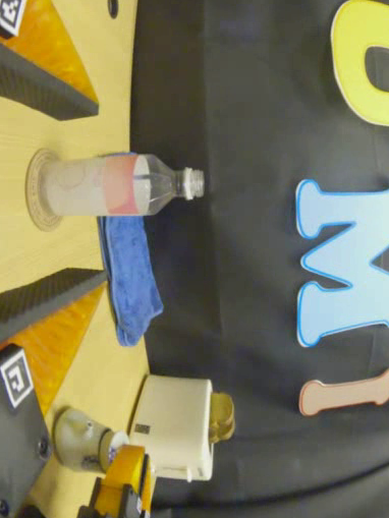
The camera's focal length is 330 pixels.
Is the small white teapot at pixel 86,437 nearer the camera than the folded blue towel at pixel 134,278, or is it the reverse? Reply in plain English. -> The small white teapot is closer.
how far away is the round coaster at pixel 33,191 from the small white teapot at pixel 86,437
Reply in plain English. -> Estimated: 29.1 cm.
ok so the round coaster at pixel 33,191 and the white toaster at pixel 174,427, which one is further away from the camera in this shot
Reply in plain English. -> the white toaster
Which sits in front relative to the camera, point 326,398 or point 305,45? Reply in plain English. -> Pretty sure it's point 305,45.
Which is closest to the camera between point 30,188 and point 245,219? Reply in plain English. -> Going with point 30,188.
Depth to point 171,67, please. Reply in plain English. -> That's 59.9 cm.
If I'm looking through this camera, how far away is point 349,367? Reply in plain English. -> 74.3 cm from the camera.
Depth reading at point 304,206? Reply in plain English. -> I'd say 63.3 cm.
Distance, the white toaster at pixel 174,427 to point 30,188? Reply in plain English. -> The distance is about 51.5 cm.
